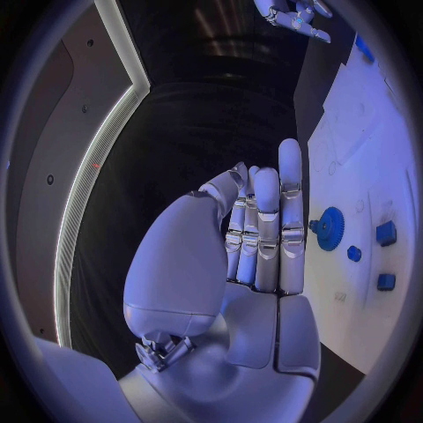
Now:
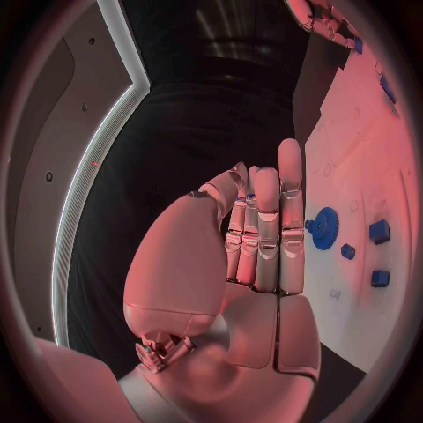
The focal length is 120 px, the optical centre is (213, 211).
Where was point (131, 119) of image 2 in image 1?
[131, 119]
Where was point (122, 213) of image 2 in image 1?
[122, 214]
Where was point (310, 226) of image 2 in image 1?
[315, 226]
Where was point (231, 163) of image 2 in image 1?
[232, 162]
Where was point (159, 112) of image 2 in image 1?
[160, 112]
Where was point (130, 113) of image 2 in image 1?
[131, 113]
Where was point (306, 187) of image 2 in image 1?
[310, 186]
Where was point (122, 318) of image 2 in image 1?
[123, 319]
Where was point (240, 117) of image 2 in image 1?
[241, 115]
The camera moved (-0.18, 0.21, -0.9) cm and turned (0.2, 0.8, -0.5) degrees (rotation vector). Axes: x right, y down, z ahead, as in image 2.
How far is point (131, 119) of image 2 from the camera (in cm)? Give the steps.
Match in image 1: (131, 119)
Lens distortion: too large to triangulate
Depth by eye ≈ 100.3 cm
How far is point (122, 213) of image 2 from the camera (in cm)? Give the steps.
Match in image 1: (122, 214)
Lens distortion: too large to triangulate
Depth by eye ≈ 67.7 cm
